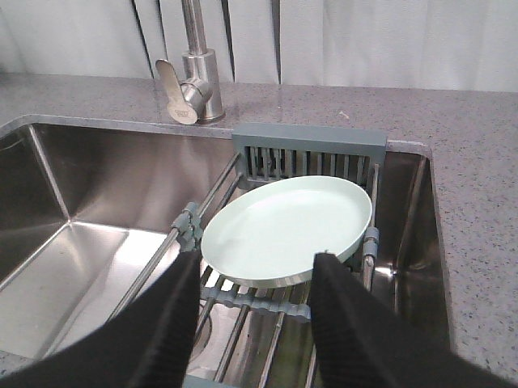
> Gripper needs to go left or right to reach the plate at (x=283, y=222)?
From what I can see, right.
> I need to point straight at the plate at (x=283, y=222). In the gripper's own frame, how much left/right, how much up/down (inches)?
Move the gripper 1 in right and 5 in down.
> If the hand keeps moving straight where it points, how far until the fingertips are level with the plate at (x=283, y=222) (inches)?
12 in forward.
